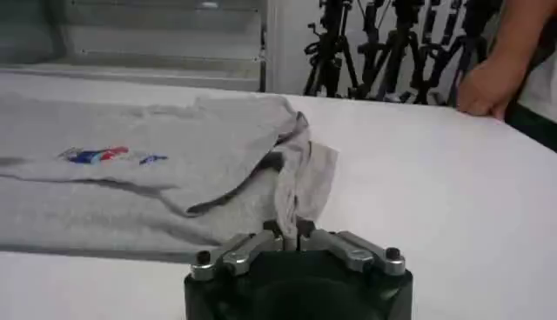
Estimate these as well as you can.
Operator: Taking depth into account, what's the distance between the surface at (36, 36) and the surface at (138, 33)?
Robot: about 37.6cm
Operator: Please tell me the depth of the surface at (36, 36) as seen from the camera.
Robot: about 114.9cm
Operator: How far back from the lens is the surface at (467, 197)?
Robot: about 30.4cm
